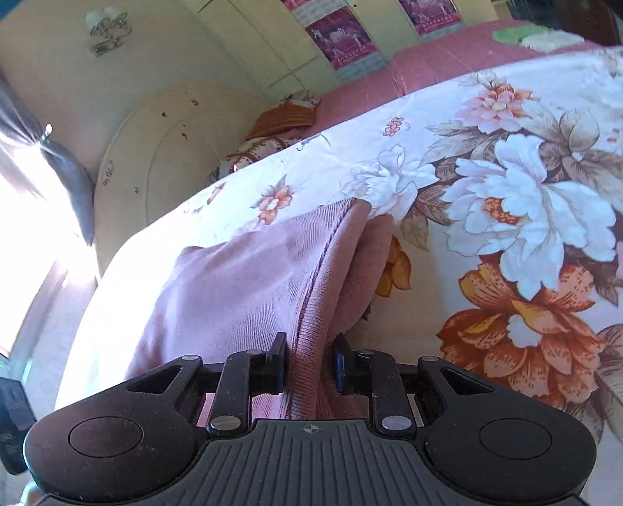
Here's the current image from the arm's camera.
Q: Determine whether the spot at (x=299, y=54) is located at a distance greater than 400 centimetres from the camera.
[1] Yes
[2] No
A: [2] No
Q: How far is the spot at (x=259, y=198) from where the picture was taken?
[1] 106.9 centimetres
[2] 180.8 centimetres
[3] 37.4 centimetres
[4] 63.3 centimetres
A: [3] 37.4 centimetres
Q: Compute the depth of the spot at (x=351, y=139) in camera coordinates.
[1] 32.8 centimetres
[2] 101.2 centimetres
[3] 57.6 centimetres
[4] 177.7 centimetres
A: [1] 32.8 centimetres
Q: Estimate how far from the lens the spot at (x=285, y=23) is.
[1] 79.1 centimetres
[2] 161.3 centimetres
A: [2] 161.3 centimetres
